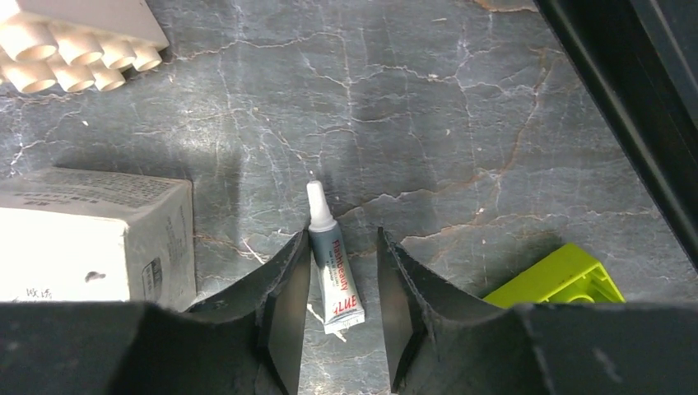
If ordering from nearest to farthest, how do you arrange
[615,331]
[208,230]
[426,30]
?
[615,331], [426,30], [208,230]

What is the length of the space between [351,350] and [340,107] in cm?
11.4

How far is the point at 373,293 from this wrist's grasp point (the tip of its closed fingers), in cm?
3.2

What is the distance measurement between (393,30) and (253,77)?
5.5 cm

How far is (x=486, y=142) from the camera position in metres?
0.141

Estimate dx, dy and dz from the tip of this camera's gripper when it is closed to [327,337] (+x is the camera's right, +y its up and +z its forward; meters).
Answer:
(-0.008, -0.049, 0.019)

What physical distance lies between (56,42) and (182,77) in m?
0.053

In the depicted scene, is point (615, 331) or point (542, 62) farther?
point (542, 62)

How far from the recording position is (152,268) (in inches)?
4.65

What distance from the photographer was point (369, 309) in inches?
6.45

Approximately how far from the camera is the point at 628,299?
0.538 ft

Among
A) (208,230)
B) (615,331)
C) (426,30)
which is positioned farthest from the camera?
(208,230)

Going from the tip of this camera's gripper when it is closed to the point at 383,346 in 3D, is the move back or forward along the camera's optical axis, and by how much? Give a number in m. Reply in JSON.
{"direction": "forward", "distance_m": 0.021}

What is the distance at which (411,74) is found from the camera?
0.133 meters

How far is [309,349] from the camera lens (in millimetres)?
170

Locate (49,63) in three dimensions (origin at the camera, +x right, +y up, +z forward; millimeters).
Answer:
(-79, 36, 93)

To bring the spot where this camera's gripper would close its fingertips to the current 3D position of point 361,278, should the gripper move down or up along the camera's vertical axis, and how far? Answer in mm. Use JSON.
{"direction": "down", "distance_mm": 19}

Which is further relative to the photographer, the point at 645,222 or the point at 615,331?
the point at 645,222

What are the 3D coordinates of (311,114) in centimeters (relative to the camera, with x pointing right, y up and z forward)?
(-1.4, 3.2, 13.8)

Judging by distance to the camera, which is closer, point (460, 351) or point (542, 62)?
point (460, 351)

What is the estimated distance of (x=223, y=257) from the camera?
15.5 centimetres

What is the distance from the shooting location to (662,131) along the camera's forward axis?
0.121 m

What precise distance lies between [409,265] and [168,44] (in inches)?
4.51

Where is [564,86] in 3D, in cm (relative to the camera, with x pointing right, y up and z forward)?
(8.3, 4.3, 13.5)

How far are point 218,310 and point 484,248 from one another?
12.1 centimetres

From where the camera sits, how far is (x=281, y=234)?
15.2 cm

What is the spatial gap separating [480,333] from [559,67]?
0.425 ft
